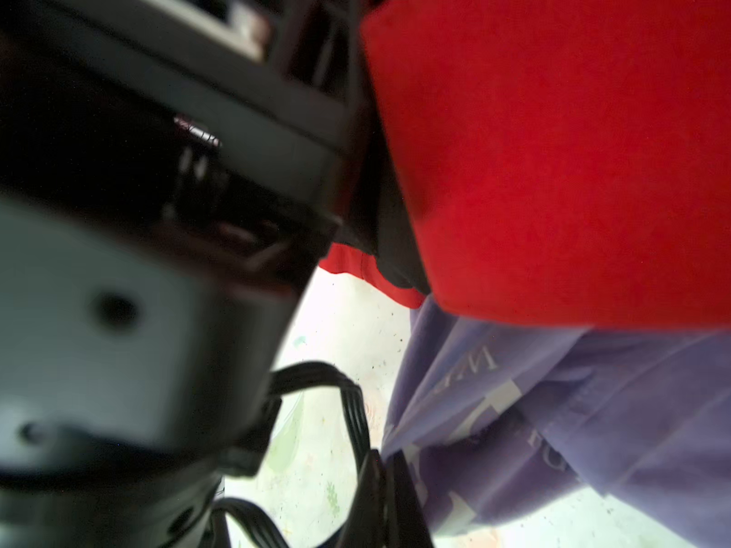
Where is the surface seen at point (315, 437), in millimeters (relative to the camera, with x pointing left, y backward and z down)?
(66, -409, 207)

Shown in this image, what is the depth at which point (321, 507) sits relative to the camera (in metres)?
0.372

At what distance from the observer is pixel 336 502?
1.144 ft

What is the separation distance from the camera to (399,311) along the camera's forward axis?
315 millimetres

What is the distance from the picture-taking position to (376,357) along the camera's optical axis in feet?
1.089

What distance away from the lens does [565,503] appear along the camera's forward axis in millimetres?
172

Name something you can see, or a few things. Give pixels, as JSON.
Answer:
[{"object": "lavender cloth", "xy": [643, 427]}]

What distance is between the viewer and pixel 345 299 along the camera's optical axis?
1.311ft

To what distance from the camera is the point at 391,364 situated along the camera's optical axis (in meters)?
0.312

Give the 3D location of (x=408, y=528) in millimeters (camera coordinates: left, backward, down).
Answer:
(-9, -60, 49)

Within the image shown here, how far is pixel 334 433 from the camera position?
1.228 feet
